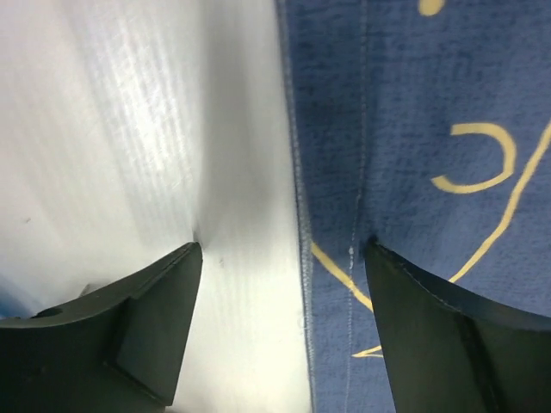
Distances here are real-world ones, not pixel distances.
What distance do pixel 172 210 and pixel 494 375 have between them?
11.9 cm

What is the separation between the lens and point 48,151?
12.4 centimetres

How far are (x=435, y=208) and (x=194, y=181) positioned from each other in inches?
3.77

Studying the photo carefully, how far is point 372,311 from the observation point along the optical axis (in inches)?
6.73

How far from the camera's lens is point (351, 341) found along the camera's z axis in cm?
18.6

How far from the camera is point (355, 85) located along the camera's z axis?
107mm

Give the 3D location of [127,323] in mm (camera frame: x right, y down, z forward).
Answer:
(-37, 29, 81)

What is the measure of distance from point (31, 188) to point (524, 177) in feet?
0.63

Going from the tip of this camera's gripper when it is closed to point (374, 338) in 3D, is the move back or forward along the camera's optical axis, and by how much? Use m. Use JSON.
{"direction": "forward", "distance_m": 0.035}

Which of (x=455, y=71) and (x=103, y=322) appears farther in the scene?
(x=455, y=71)

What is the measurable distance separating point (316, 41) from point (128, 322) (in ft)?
0.30

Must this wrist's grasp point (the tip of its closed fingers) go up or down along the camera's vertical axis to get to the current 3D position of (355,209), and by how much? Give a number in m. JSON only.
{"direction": "up", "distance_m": 0.018}

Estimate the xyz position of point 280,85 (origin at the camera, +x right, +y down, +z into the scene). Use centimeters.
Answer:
(0.0, -3.9, 10.8)

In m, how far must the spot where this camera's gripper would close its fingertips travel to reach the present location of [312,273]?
0.02

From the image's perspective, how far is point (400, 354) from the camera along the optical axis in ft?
0.34

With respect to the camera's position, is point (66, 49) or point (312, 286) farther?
point (312, 286)

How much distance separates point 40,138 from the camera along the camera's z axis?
122 mm

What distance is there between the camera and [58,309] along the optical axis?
0.257 feet

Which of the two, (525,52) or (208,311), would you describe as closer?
(525,52)

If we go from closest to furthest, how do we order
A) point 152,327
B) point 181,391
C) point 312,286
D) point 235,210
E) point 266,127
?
point 152,327 < point 266,127 < point 235,210 < point 312,286 < point 181,391

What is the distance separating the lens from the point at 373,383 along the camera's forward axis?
21.3 cm

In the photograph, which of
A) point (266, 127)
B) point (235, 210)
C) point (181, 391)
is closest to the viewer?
point (266, 127)

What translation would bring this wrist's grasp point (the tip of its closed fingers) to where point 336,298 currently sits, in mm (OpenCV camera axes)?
(27, 26, 17)

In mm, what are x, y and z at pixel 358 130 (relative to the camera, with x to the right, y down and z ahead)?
(27, -26, 115)

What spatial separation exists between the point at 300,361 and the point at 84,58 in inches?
7.41

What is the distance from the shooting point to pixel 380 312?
0.419ft

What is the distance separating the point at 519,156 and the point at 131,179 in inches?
5.71
